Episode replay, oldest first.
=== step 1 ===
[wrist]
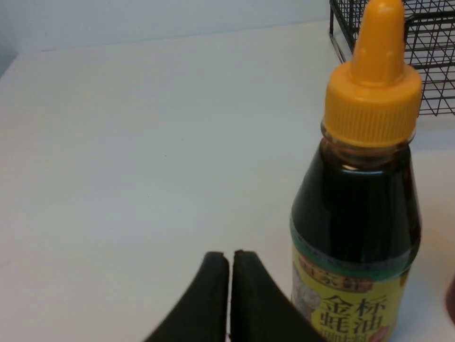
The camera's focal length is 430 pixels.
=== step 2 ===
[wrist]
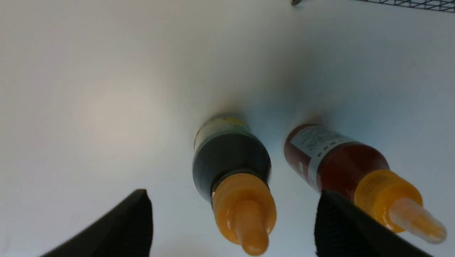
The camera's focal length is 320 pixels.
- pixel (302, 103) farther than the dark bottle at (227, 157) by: 11.0 centimeters.
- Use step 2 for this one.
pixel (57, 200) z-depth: 30.1 centimeters.
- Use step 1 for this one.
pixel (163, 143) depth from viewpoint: 38.6 centimeters.
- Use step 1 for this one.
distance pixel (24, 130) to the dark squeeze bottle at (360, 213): 36.8 centimeters.
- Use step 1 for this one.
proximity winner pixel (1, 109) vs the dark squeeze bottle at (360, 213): The dark squeeze bottle at (360, 213).
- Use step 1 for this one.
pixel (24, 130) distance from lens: 42.2 centimeters.
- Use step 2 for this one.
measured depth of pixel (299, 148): 27.3 centimeters.
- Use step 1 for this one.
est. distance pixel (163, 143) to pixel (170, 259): 13.0 centimeters.
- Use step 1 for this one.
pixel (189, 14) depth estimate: 54.0 centimeters.
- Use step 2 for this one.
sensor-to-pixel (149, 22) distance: 28.1 centimeters.
